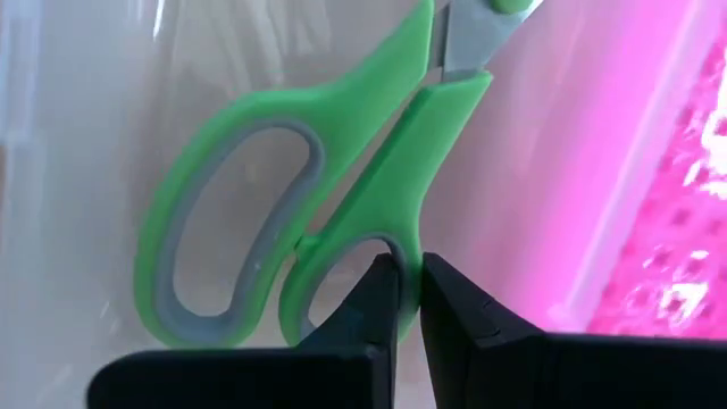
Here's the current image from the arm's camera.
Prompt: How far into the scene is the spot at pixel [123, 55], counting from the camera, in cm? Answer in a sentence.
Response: Relative to the camera, the spot at pixel [123, 55] sits at a depth of 9.9 centimeters.

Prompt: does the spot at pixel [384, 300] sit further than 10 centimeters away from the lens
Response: No.

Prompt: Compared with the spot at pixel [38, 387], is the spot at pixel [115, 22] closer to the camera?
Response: Yes.

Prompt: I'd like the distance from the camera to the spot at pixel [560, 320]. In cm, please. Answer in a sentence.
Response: Looking through the camera, the spot at pixel [560, 320] is about 14.1 centimeters away.

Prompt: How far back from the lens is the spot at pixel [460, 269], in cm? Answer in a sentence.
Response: The distance between the lens and the spot at pixel [460, 269] is 13.0 centimeters.

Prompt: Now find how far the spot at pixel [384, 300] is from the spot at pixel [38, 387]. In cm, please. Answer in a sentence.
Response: The distance from the spot at pixel [38, 387] to the spot at pixel [384, 300] is 12.5 centimeters.

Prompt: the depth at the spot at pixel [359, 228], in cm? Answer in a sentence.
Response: Looking through the camera, the spot at pixel [359, 228] is about 9.1 centimeters away.

